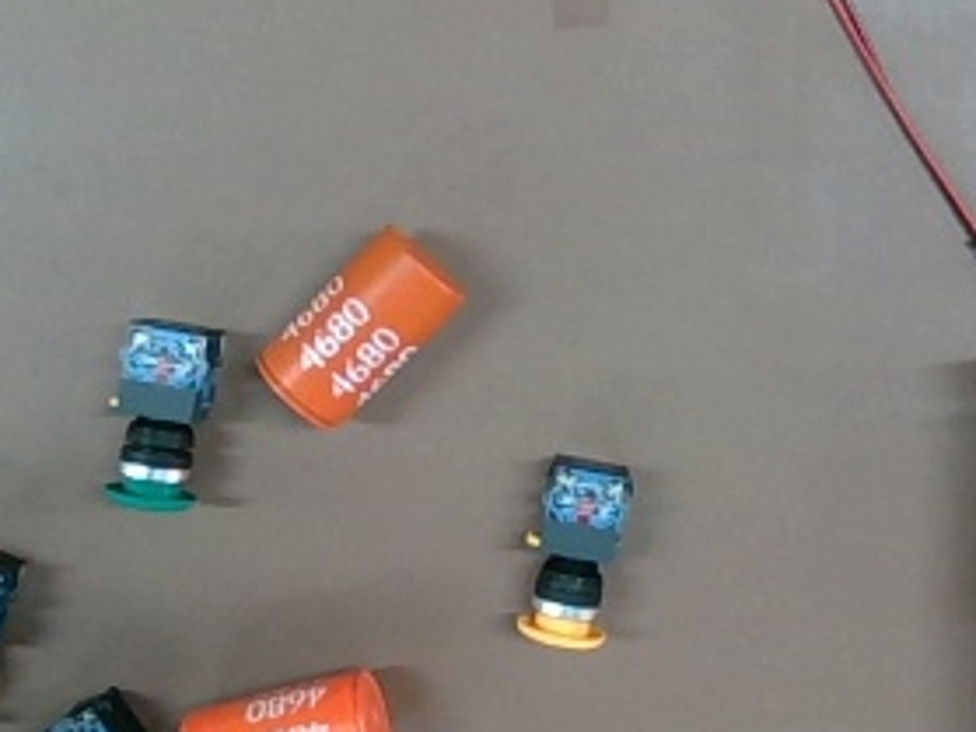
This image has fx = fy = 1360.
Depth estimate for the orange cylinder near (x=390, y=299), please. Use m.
0.546 m from the camera.

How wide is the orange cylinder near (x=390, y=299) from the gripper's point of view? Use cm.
About 4.4 cm across.

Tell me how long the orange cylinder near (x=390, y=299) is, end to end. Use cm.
My estimate is 8.4 cm.

